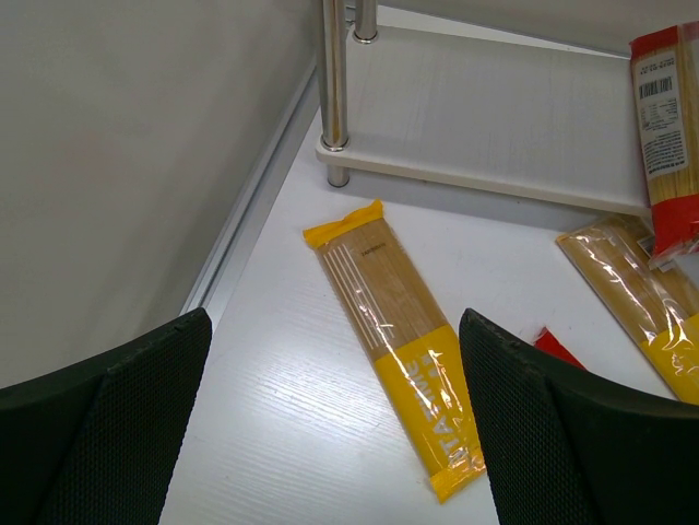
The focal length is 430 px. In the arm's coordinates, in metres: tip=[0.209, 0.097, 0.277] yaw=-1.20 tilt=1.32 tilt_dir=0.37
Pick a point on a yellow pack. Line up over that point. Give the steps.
Yellow pack: at (409, 339)
Spot straight below the gripper: (344, 410)
Gap right in the picture ~ 0.059 m
Gap up in the picture ~ 0.060 m
Picture right, in the arm's axes = (cos(yaw), sin(yaw)) = (cos(-1.20), sin(-1.20)) = (0.362, -0.932)
Picture up, in the arm's axes = (-sin(yaw), cos(yaw)) = (0.932, 0.362)
Move = gap right * picture right + gap up * picture up = 0.059 * (0.362, -0.932) + 0.060 * (0.932, 0.362) = (0.077, -0.033) m
New position = tip + move = (0.209, 0.097) + (0.077, -0.033) = (0.286, 0.064) m
Distance to move = sqrt(0.077**2 + (-0.033)**2) = 0.084 m
Already lined up (within 0.02 m)? 0.084 >= 0.02, so no
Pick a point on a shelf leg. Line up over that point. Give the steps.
Shelf leg: at (365, 19)
Spot straight below the gripper: (344, 410)
Gap right in the picture ~ 0.020 m
Gap up in the picture ~ 0.396 m
Picture right, in the arm's axes = (cos(yaw), sin(yaw)) = (cos(-1.20), sin(-1.20)) = (0.362, -0.932)
Picture up, in the arm's axes = (-sin(yaw), cos(yaw)) = (0.932, 0.362)
Move = gap right * picture right + gap up * picture up = 0.020 * (0.362, -0.932) + 0.396 * (0.932, 0.362) = (0.376, 0.125) m
New position = tip + move = (0.209, 0.097) + (0.376, 0.125) = (0.585, 0.222) m
Distance to move = sqrt(0.376**2 + 0.125**2) = 0.396 m
Already lined up (within 0.02 m)? 0.396 >= 0.02, so no
